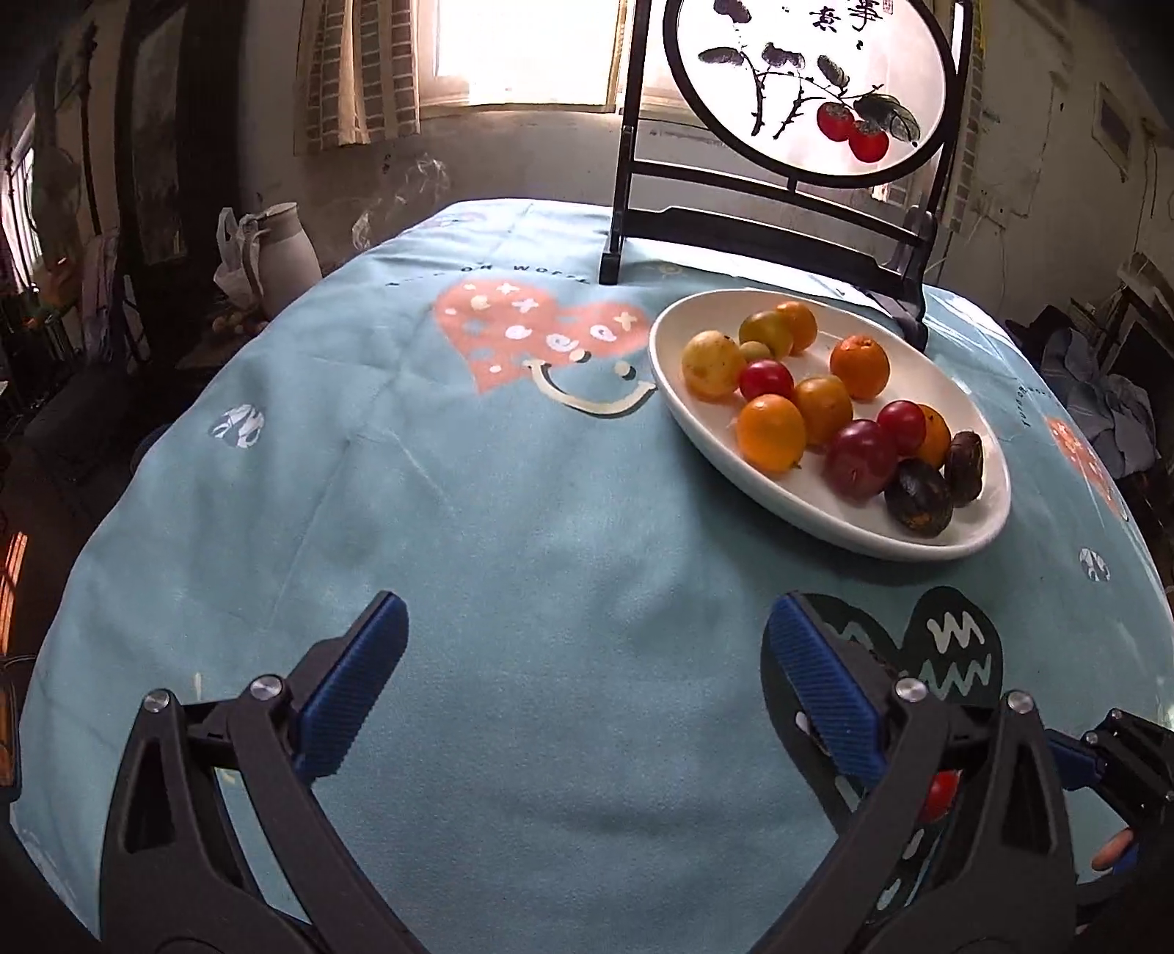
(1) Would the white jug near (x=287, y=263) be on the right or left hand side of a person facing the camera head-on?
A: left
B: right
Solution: B
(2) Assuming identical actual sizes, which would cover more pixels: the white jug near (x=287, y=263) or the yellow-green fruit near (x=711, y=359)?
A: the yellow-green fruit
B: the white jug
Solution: A
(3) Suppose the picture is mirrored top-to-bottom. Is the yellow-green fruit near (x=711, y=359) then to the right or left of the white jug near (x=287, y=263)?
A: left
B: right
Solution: B
